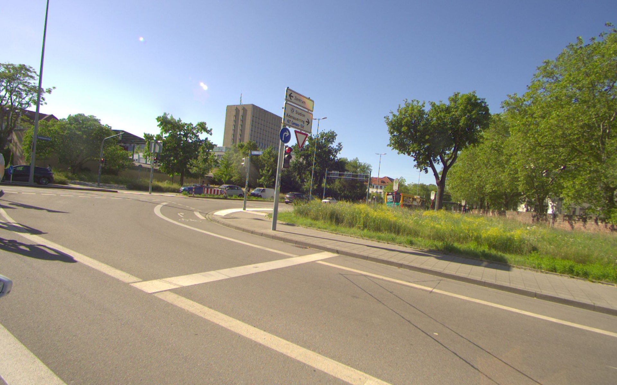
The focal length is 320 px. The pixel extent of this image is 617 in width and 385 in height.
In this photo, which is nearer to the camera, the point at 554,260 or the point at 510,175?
the point at 554,260

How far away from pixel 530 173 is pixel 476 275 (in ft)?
111

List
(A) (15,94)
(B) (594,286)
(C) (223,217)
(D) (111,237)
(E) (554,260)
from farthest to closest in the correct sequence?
(A) (15,94)
(C) (223,217)
(E) (554,260)
(B) (594,286)
(D) (111,237)

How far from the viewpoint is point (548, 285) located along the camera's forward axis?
790 cm

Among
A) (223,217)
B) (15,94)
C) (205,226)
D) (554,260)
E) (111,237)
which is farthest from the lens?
(15,94)

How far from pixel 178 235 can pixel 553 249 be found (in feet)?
40.4

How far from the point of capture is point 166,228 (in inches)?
406

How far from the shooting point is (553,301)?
22.7ft

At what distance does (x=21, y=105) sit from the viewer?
50721 millimetres

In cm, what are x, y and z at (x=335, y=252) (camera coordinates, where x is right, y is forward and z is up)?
(80, 972, -150)

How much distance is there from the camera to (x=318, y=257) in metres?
8.72

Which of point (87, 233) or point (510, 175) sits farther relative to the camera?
point (510, 175)

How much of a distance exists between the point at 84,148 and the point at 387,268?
43.9 metres

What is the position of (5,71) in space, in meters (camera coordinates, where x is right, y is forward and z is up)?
(-49.35, 51.44, 20.30)

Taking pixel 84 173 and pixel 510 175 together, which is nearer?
pixel 510 175

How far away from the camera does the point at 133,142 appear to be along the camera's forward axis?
72893mm

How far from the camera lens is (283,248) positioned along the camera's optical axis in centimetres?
947

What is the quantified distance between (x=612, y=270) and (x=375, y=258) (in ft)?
21.7

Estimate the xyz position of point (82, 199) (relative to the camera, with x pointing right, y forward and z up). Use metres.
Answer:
(-11.05, 15.40, 0.09)

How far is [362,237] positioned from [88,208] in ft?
36.4

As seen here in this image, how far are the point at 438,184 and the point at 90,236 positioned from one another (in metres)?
25.0

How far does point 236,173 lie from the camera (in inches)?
2717

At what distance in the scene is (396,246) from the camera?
11.5 metres
